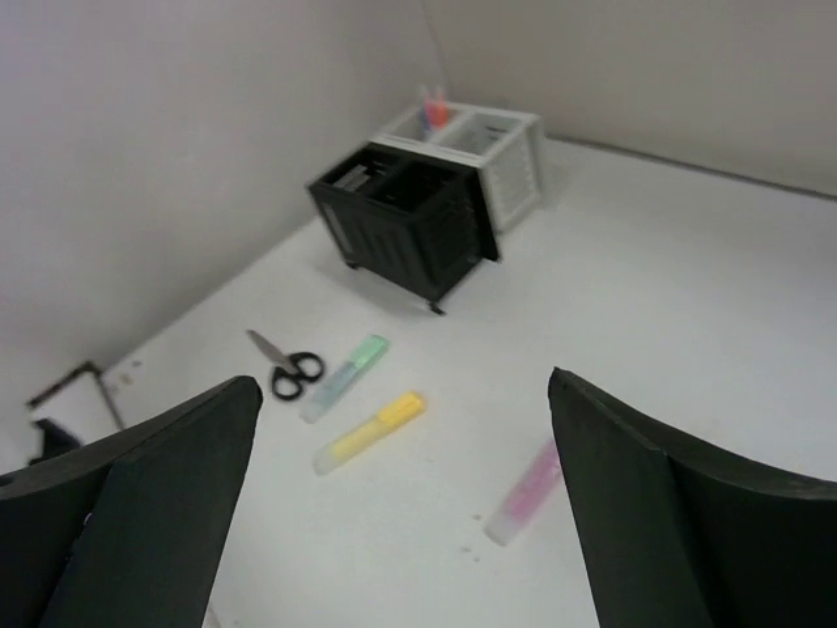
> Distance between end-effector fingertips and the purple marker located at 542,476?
Around 11.8 inches to the purple marker located at 542,476.
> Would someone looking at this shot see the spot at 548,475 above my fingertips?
No.
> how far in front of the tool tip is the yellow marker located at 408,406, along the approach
Around 6.9 inches forward.
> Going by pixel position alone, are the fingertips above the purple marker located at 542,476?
Yes.
